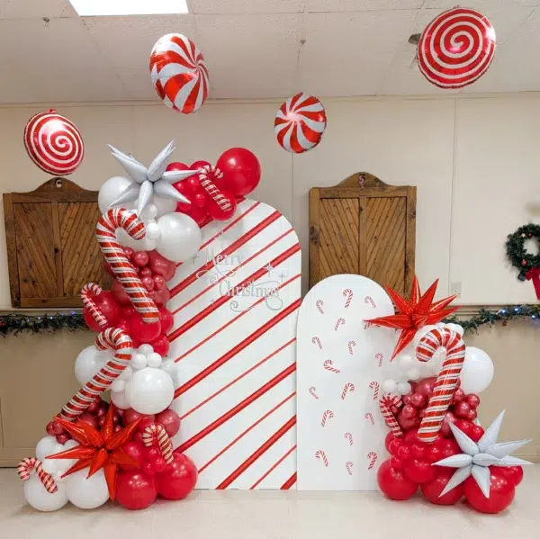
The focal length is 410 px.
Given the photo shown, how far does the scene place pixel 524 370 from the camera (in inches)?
128

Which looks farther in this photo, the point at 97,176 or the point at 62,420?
the point at 97,176

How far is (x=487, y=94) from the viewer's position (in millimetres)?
3125

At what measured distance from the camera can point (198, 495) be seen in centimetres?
266

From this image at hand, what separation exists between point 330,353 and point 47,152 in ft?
7.00

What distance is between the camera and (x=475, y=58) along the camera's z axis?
1.86 metres

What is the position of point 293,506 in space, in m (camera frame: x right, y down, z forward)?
(0.15, 1.44, 2.51)

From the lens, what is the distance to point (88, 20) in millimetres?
2213

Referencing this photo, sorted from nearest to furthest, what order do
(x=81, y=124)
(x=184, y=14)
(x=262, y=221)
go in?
(x=184, y=14)
(x=262, y=221)
(x=81, y=124)

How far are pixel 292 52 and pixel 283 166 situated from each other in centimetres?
84

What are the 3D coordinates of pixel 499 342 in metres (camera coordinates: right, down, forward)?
(1.80, 0.57, 3.22)

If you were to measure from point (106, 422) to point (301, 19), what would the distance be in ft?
8.39

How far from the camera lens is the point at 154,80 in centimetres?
205

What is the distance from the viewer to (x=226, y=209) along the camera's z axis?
251 cm

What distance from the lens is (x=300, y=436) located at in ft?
8.77

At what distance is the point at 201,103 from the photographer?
2229 mm

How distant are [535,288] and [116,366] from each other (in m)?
3.08

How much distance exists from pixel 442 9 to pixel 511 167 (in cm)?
151

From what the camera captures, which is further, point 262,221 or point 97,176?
point 97,176

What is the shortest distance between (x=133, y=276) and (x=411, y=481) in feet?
6.74

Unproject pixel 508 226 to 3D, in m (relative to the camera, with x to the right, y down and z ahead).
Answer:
(1.86, -0.34, 3.21)

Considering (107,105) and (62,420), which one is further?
(107,105)

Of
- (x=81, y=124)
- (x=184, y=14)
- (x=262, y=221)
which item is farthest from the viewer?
(x=81, y=124)
